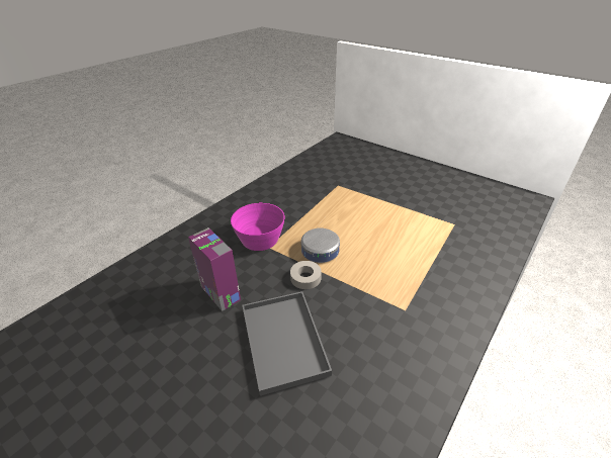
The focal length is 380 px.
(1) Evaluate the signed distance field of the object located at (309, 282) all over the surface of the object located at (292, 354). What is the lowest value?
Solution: about 1.9 centimeters
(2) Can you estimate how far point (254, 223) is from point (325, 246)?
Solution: about 20.0 centimeters
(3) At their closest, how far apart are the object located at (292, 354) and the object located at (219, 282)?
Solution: about 2.3 centimeters
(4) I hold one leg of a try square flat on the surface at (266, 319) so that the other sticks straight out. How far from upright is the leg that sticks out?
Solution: about 0 deg
